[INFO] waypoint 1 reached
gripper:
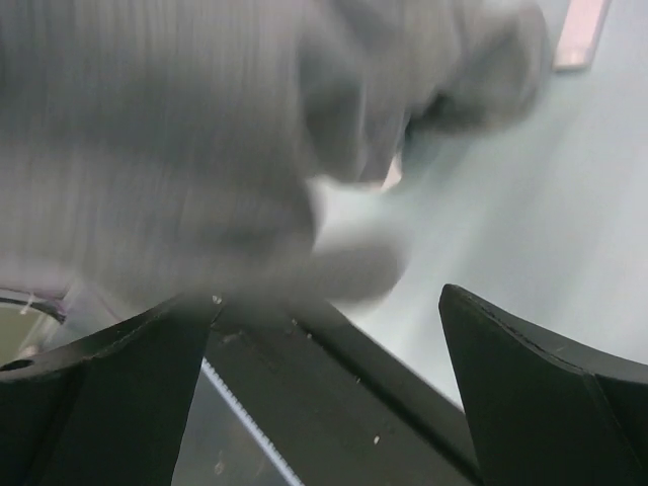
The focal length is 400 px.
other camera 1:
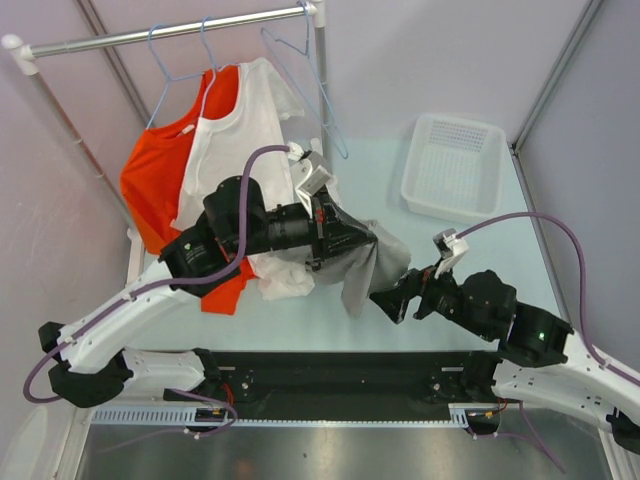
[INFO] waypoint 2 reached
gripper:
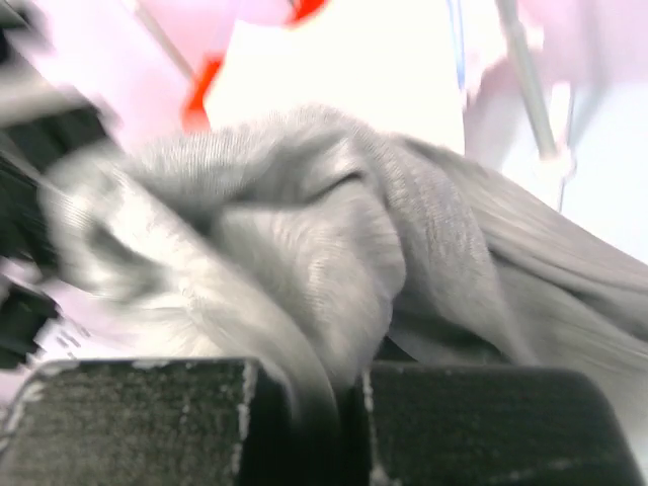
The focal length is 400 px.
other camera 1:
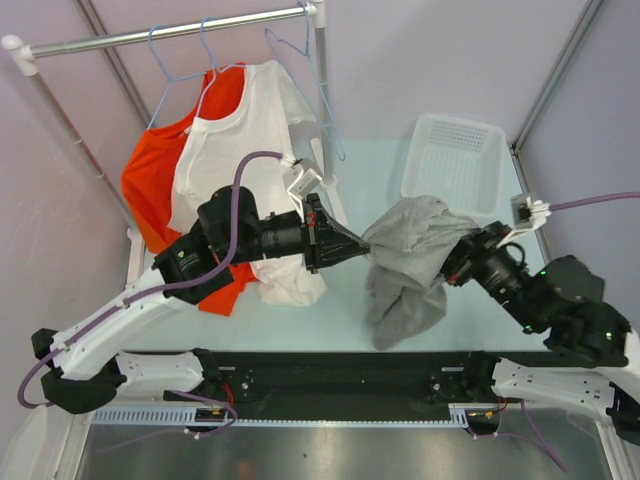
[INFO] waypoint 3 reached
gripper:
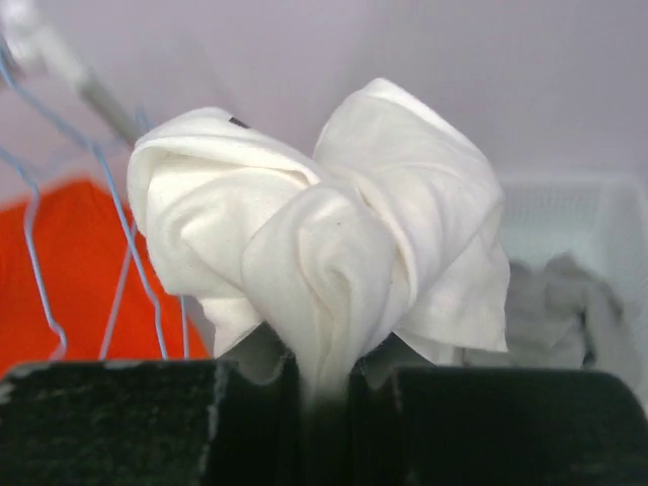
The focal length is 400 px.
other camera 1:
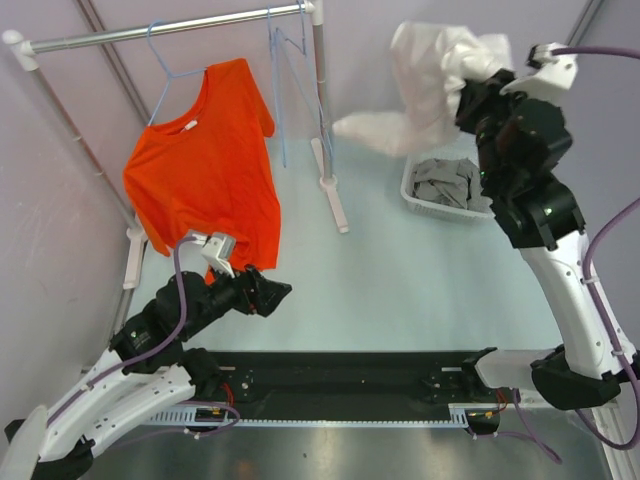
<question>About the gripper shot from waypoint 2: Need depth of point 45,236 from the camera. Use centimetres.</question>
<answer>21.3 centimeters</answer>
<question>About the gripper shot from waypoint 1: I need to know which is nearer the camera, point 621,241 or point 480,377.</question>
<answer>Point 480,377</answer>
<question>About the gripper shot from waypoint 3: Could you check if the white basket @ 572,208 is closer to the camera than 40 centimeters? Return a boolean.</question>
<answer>False</answer>
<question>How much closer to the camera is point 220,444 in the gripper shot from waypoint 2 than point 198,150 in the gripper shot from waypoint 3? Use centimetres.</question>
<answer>9.1 centimeters</answer>
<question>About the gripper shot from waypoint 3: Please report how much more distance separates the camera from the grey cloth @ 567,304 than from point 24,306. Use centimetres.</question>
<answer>8.9 centimeters</answer>
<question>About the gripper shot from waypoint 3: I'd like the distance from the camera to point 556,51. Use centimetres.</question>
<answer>48.8 centimeters</answer>
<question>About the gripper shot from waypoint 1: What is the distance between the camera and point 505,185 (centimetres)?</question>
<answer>38.3 centimeters</answer>
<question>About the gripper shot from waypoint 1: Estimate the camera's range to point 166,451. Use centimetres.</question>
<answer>10.8 centimeters</answer>
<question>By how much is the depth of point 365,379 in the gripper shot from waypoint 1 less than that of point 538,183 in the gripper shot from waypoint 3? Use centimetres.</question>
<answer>21.8 centimeters</answer>
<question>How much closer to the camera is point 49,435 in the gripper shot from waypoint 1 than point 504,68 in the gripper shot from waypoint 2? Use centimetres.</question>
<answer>69.7 centimeters</answer>
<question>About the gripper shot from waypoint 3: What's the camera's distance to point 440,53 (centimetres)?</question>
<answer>49.4 centimeters</answer>
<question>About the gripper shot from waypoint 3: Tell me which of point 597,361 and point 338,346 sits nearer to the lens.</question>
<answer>Point 338,346</answer>
